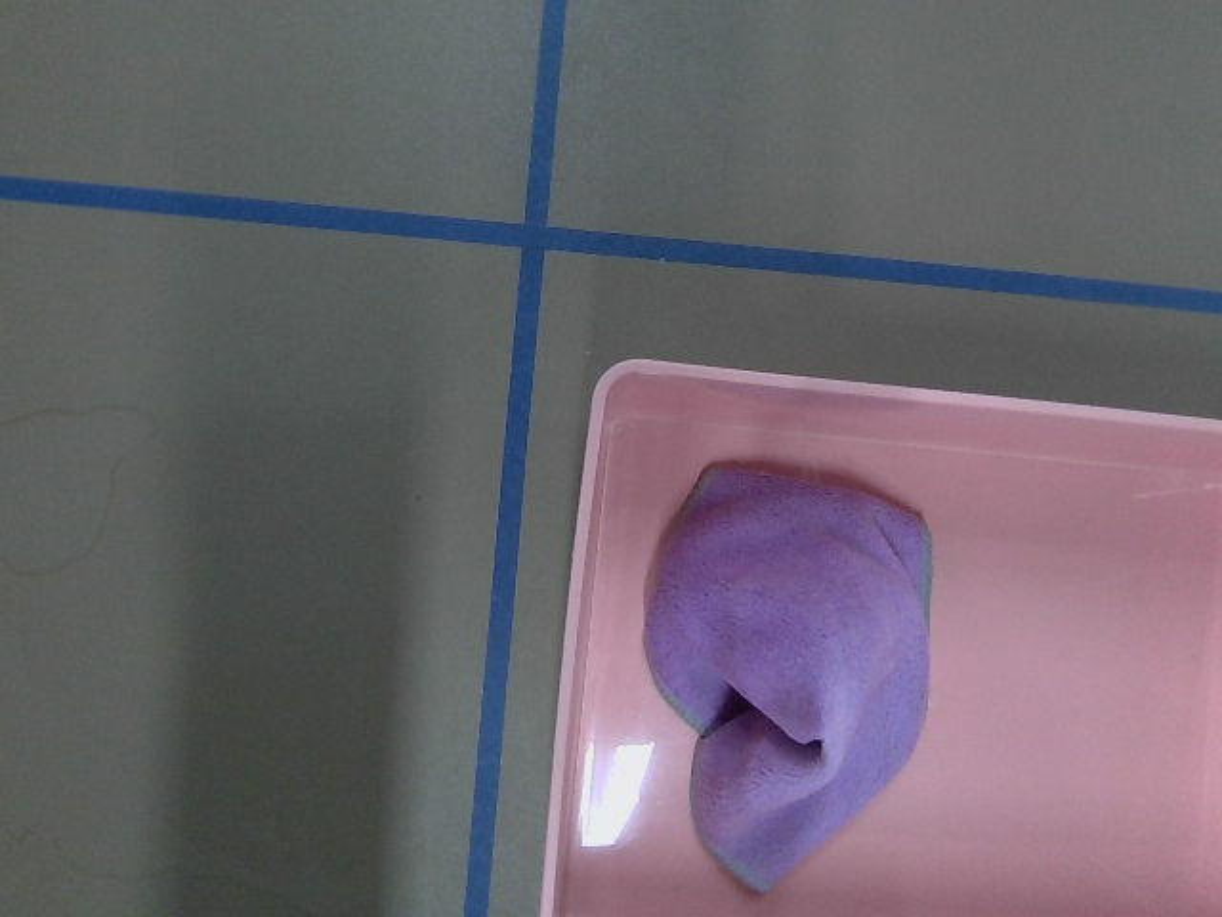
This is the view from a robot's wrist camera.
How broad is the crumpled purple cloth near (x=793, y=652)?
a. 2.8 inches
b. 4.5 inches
b. 4.5 inches
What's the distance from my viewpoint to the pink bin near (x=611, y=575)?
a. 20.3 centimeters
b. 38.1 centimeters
b. 38.1 centimeters
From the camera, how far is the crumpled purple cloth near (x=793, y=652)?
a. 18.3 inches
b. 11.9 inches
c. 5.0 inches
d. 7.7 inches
b. 11.9 inches
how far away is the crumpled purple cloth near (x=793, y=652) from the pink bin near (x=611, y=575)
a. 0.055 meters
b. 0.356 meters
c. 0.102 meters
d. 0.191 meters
c. 0.102 meters
